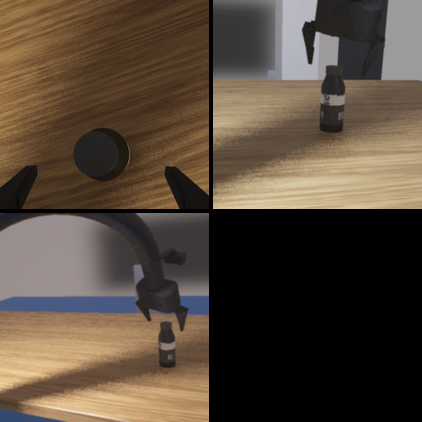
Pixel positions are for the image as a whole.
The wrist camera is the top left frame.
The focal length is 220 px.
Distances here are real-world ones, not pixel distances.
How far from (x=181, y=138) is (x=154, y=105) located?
4.9cm

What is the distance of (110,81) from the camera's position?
283 mm

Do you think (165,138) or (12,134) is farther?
(12,134)

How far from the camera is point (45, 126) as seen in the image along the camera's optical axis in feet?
0.93

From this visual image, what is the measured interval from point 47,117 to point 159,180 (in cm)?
15.4

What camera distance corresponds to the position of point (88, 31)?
304 mm

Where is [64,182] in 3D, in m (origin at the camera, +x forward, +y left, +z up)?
(0.264, 0.048, -0.093)

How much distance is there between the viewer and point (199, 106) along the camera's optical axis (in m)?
0.26

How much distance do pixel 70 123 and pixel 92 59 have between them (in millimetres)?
89

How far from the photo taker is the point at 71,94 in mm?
287

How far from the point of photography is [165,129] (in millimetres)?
261

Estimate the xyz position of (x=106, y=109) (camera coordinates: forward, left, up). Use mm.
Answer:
(276, -3, -7)

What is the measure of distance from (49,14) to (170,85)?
19.7 cm

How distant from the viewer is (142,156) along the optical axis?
258 millimetres

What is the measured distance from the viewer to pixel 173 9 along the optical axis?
29.3cm

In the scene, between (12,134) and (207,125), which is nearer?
(207,125)

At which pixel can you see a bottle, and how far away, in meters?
(102, 154), 0.150 meters

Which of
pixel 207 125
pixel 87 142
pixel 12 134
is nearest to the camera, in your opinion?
pixel 87 142
